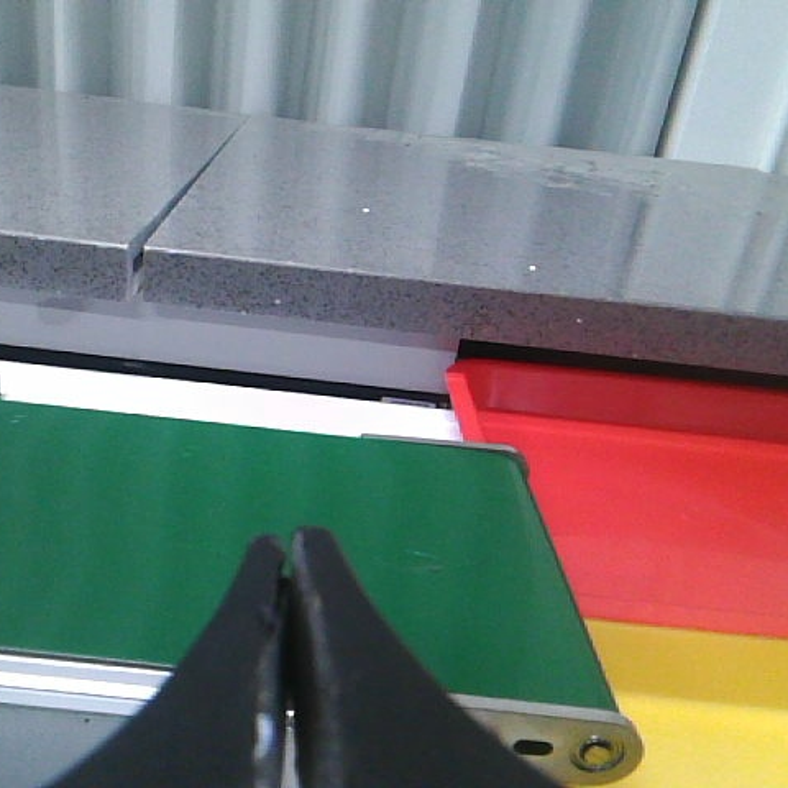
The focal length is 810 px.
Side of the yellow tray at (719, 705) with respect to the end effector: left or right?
right
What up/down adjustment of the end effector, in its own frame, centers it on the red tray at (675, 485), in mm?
down 165 mm
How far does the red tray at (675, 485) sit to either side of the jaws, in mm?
right 231 mm
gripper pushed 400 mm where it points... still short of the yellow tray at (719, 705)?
nope
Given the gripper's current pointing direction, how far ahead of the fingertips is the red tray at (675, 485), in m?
0.343 m
